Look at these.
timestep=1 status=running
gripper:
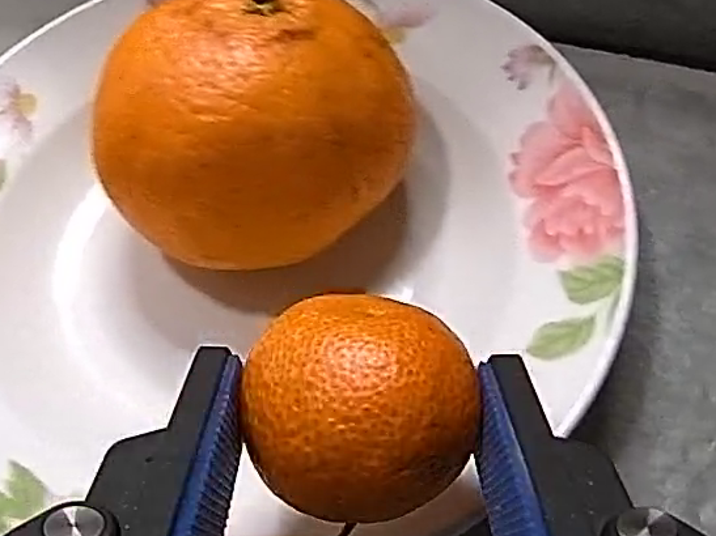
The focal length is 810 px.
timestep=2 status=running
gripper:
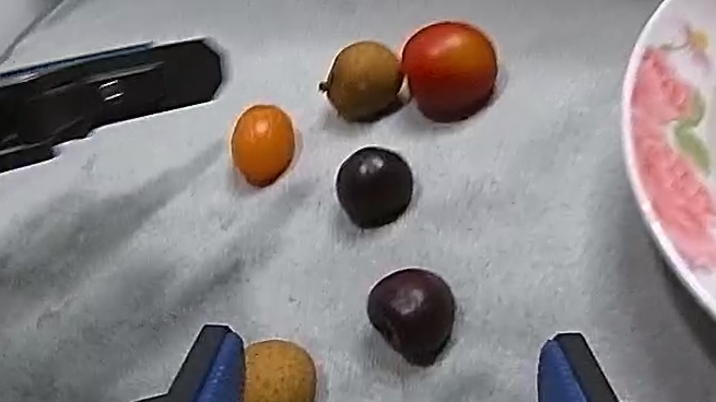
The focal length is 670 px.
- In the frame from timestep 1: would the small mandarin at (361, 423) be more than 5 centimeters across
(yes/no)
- no
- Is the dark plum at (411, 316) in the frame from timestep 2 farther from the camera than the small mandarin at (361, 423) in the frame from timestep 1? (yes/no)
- yes
